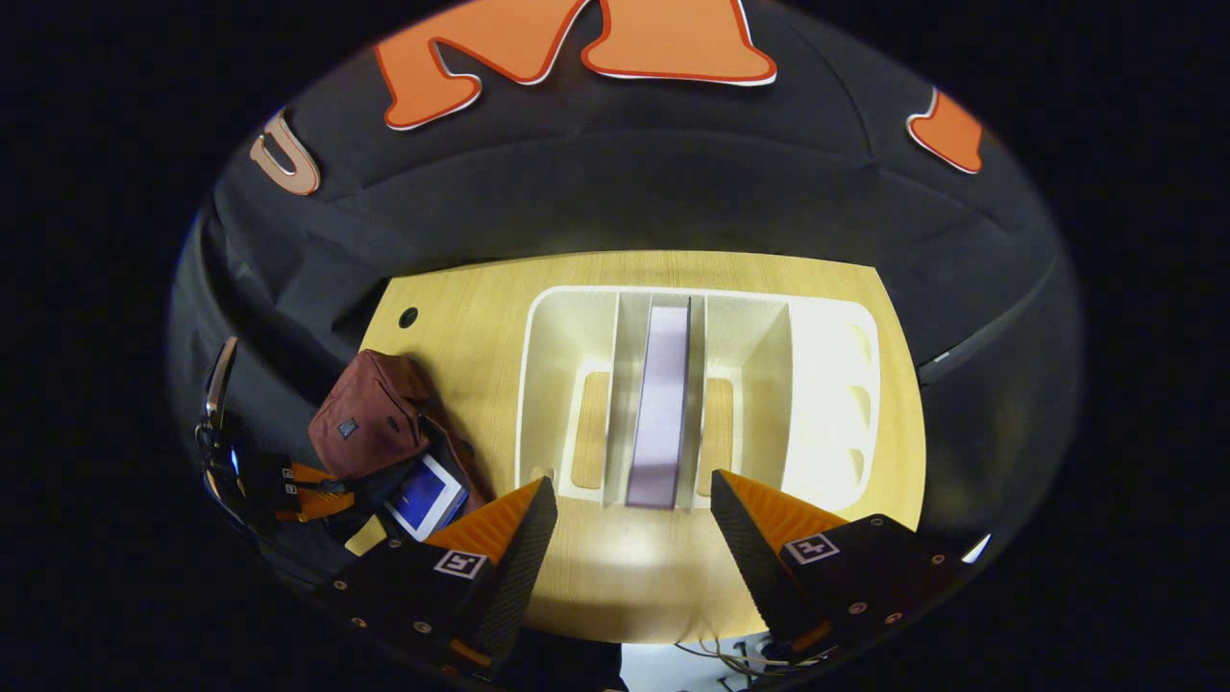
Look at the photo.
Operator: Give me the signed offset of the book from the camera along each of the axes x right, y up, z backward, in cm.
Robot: (2.7, -3.3, -18.1)
